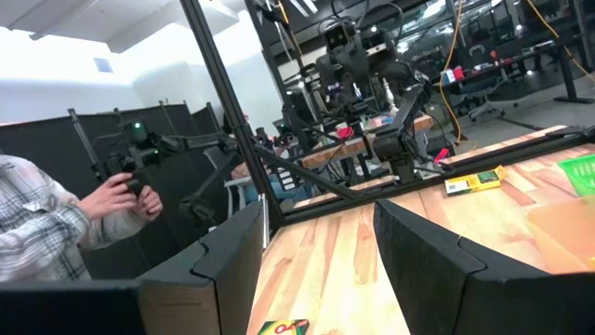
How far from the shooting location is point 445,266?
0.069m

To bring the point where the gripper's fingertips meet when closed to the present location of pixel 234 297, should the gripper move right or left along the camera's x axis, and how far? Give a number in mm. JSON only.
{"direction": "left", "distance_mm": 26}

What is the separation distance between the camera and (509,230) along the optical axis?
0.446 meters

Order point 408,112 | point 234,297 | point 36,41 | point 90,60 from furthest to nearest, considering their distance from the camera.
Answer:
1. point 90,60
2. point 36,41
3. point 408,112
4. point 234,297

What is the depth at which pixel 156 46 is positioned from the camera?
12.512ft

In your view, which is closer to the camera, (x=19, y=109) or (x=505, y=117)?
(x=19, y=109)

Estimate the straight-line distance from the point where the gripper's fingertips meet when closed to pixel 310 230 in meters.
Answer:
0.644

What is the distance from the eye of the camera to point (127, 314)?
1.44 inches

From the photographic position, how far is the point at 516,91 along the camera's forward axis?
4105 millimetres

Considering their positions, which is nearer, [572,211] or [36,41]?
[572,211]

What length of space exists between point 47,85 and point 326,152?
10.210ft

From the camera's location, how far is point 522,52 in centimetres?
377.2

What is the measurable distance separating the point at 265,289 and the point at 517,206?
45.3cm

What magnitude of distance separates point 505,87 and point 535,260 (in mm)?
4699

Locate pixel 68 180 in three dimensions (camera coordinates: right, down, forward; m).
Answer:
(-1.558, 0.098, 2.054)

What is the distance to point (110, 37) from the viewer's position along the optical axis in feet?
12.573

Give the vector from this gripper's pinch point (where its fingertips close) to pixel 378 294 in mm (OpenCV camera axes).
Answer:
(103, 159, 312)

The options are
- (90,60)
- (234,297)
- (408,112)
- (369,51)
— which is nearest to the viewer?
(234,297)

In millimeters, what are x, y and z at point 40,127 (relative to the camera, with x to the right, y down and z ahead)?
(-1721, -265, 2019)

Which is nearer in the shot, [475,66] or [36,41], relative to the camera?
[36,41]

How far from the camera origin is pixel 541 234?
32.3 centimetres

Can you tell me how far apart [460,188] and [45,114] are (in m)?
3.711

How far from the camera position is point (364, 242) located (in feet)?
1.903

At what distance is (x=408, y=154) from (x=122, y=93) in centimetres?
411.7

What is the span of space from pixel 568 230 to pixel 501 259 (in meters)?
0.431

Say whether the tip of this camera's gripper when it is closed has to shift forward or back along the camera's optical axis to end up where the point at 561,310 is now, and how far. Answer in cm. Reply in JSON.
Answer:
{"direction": "back", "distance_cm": 6.7}

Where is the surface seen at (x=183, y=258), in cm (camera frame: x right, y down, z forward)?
(-2.5, 2.0, 6.7)
